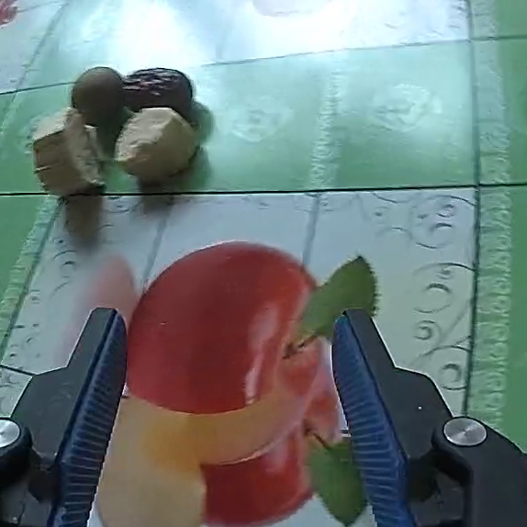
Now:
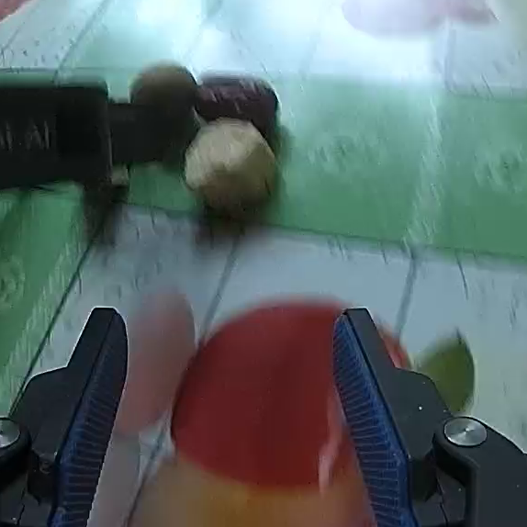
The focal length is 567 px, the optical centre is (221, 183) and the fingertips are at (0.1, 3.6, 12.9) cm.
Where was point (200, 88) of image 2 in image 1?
[125, 84]
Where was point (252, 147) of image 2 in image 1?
[170, 125]
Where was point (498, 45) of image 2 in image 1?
[389, 6]
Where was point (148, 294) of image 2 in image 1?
[96, 264]
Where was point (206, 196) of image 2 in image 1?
[136, 173]
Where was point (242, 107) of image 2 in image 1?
[161, 95]
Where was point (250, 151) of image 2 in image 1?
[168, 129]
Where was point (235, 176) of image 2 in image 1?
[157, 152]
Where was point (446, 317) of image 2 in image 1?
[349, 246]
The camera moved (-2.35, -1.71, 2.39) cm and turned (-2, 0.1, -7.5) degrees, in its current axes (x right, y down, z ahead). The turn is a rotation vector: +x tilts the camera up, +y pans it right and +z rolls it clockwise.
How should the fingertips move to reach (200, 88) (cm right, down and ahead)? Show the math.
Same point in image 1: (125, 84)
Lens distortion: small
With the camera's turn undone = (125, 84) rotated by (2, -0.1, 7.5) degrees = (138, 52)
Shift in x = 138 - 200 = -62 px
Pixels from centre = 138 - 221 = -83 px
Depth = (focal length · move right - pixels from centre · move ahead) / shift = (567 · (-2.35) - (-83) · 2.39) / (-62) = (-1332.45 - (-198.37)) / (-62) = -1134.08 / (-62) = 18.3 cm
Right of the camera = (x - centre x) · depth / focal length = (200 - 221) · 18.3 / 567 = -0.7 cm
Down from the camera = (y - centre y) · depth / focal length = (88 - 183) · 18.3 / 567 = -3.1 cm
From the fingertips = (right, down, depth) - fingertips = (-0.7, -3.1, 18.3) - (0.1, 3.6, 12.9) = (-0.8, -6.7, 5.4) cm
Would closing now pinch that exact spot? no
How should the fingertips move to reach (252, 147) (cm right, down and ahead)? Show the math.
Same point in image 1: (170, 125)
Lens distortion: small
With the camera's turn undone = (170, 125) rotated by (2, -0.1, 7.5) degrees = (178, 99)
Shift in x = 178 - 252 = -74 px
Pixels from centre = 178 - 221 = -43 px
Depth = (focal length · move right - pixels from centre · move ahead) / shift = (567 · (-2.35) - (-43) · 2.39) / (-74) = (-1332.45 - (-102.77)) / (-74) = -1229.68 / (-74) = 16.6 cm
Right of the camera = (x - centre x) · depth / focal length = (252 - 221) · 16.6 / 567 = 0.9 cm
Down from the camera = (y - centre y) · depth / focal length = (147 - 183) · 16.6 / 567 = -1.1 cm
From the fingertips = (right, down, depth) - fingertips = (0.9, -1.1, 16.6) - (0.1, 3.6, 12.9) = (0.8, -4.7, 3.7) cm
Would closing now pinch that exact spot? no
